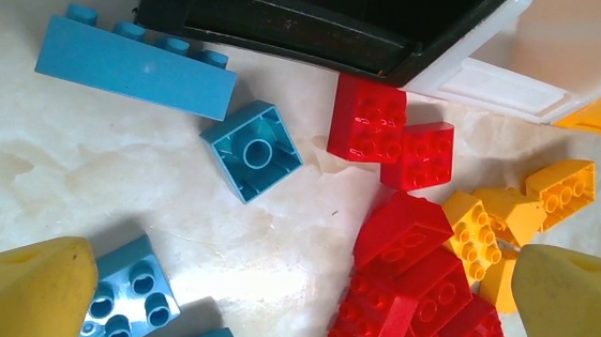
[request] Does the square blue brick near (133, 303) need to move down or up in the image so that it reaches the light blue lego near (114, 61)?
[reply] up
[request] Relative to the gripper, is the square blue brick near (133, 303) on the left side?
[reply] yes
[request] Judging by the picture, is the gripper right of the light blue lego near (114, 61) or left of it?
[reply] right
